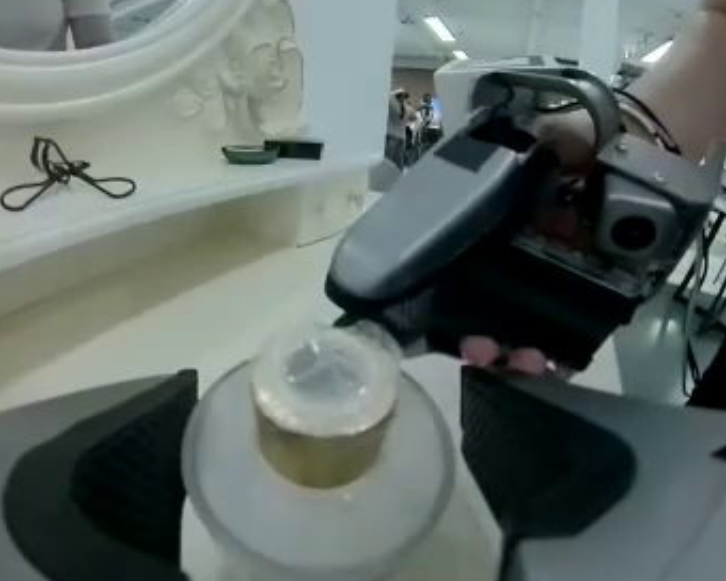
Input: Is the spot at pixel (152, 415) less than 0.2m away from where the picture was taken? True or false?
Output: true
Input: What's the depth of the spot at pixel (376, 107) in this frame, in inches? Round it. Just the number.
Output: 28
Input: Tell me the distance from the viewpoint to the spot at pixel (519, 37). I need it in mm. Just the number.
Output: 3048
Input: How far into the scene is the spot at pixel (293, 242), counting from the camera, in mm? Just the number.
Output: 327
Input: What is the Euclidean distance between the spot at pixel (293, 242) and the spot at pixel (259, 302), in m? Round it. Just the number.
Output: 0.10
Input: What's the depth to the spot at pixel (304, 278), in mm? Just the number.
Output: 278
